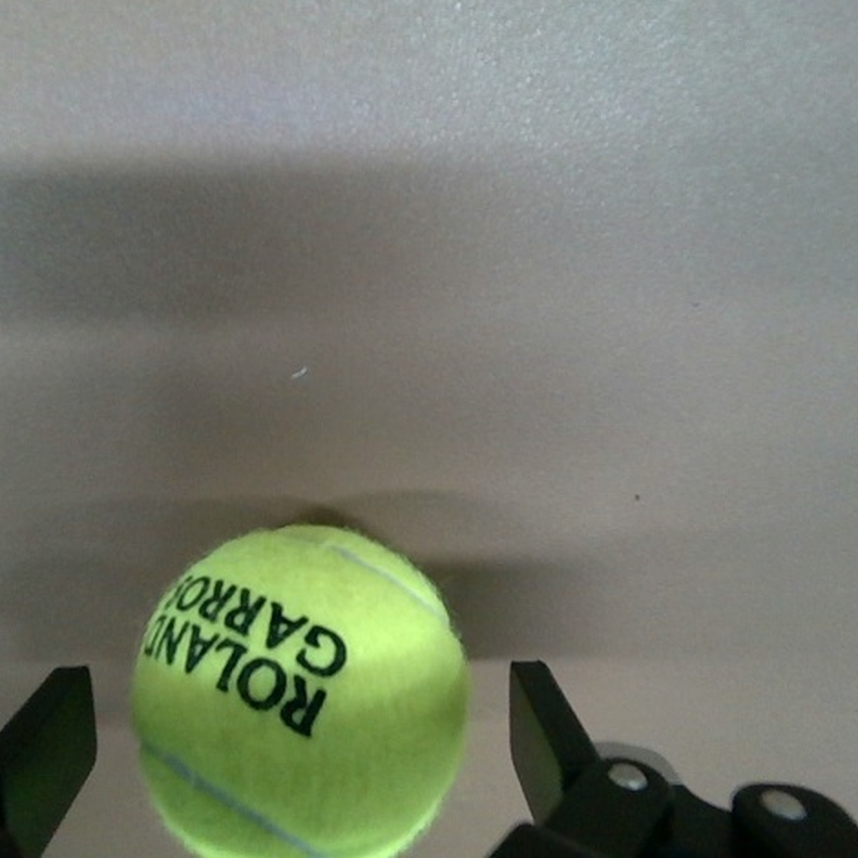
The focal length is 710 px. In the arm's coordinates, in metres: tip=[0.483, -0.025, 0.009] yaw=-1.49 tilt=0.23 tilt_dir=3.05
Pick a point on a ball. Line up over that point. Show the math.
Ball: at (302, 712)
Where the gripper would land: (308, 635)
Error right in the image ≈ 0.005 m
Error up in the image ≈ 0.028 m (as if seen from straight overhead; perspective puts the point's pixel below the landing spot)
Image right, in the arm's axes = (cos(yaw), sin(yaw)) = (cos(-1.49), sin(-1.49)) = (0.081, -0.997)
Image up, in the arm's axes = (-sin(yaw), cos(yaw)) = (0.997, 0.081)
Move = error right × image right + error up × image up = 0.005 × (0.081, -0.997) + 0.028 × (0.997, 0.081) = (0.028, -0.003) m
Goal = tip + move = (0.483, -0.025) + (0.028, -0.003) = (0.511, -0.028) m
Length of the move = √(0.028² + (-0.003)²) = 0.028 m
Lined up to begin with (within 0.02 m)? 0.028 ≥ 0.02, so no
